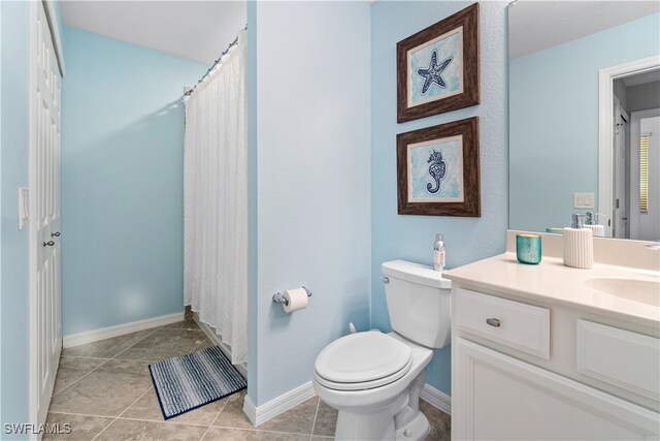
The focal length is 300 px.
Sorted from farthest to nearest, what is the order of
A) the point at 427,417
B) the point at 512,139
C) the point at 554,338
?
1. the point at 427,417
2. the point at 512,139
3. the point at 554,338

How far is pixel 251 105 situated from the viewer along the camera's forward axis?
148cm

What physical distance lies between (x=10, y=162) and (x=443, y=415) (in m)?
2.04

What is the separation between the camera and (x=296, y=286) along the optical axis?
1.61m

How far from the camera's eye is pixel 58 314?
2.04 m

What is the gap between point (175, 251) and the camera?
2770mm

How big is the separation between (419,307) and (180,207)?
7.66 ft

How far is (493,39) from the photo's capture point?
52.4 inches

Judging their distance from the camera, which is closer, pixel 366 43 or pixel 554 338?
pixel 554 338

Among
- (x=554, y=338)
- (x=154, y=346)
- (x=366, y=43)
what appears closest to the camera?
(x=554, y=338)

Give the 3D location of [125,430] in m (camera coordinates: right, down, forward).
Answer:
(-1.00, 1.02, 1.46)

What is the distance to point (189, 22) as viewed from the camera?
220cm

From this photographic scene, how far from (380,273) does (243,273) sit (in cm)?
84

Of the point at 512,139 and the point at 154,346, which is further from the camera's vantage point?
the point at 154,346

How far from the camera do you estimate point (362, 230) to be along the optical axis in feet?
6.31

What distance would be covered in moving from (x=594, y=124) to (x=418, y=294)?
0.96 metres

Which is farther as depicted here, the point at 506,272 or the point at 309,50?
the point at 309,50

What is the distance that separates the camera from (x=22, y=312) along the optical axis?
102 centimetres

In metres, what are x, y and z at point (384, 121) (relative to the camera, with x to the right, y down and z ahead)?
(0.34, -0.61, 1.85)

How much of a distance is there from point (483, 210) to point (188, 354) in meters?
2.18

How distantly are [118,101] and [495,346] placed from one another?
305 centimetres

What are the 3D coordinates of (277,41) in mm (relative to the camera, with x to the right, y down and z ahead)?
(-261, -895, 1498)

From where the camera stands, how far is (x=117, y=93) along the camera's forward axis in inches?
96.5
